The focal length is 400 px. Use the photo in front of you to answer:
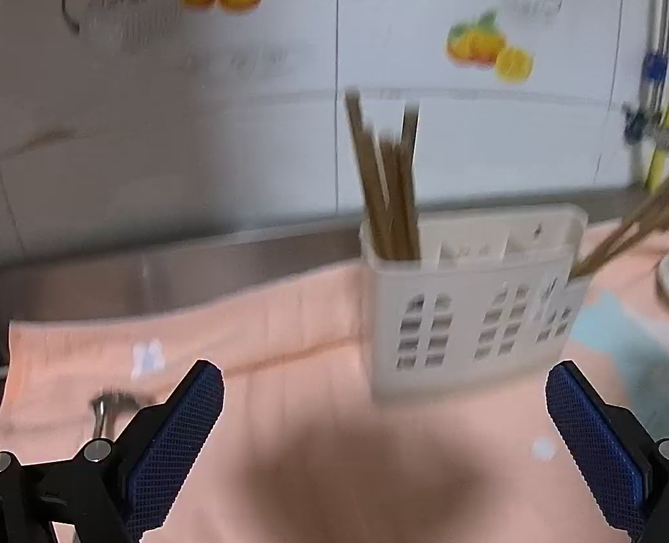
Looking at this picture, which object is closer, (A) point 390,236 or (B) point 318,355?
(A) point 390,236

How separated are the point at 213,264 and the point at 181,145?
10.6 cm

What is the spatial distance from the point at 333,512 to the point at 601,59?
0.508m

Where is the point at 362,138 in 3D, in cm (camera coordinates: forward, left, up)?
(18.4, -1.3, 6.3)

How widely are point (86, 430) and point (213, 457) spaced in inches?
4.37

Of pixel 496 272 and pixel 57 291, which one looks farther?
pixel 57 291

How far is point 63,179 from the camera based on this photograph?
0.971 feet

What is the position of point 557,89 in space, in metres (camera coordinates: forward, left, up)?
(0.344, -0.229, 0.191)

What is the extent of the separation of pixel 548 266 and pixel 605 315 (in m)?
0.222

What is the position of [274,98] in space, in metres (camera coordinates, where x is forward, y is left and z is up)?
(0.306, 0.051, 0.139)

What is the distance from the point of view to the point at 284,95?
1.003 feet

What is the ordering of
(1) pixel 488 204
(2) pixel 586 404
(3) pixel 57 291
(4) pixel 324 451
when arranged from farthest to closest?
1. (1) pixel 488 204
2. (3) pixel 57 291
3. (4) pixel 324 451
4. (2) pixel 586 404

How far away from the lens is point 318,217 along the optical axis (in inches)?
14.62

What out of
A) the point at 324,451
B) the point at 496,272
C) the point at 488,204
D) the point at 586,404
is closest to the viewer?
the point at 586,404

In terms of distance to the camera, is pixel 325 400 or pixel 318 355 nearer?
pixel 325 400

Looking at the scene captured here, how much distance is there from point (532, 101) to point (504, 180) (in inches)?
3.56

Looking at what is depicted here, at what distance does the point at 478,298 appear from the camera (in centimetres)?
26.1

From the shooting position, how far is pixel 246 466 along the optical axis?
0.274m

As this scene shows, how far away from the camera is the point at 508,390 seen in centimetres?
32.3

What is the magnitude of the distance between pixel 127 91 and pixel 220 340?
227mm

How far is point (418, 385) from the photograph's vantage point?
309mm

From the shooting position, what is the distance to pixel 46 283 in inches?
12.43

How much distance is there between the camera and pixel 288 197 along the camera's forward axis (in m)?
0.356
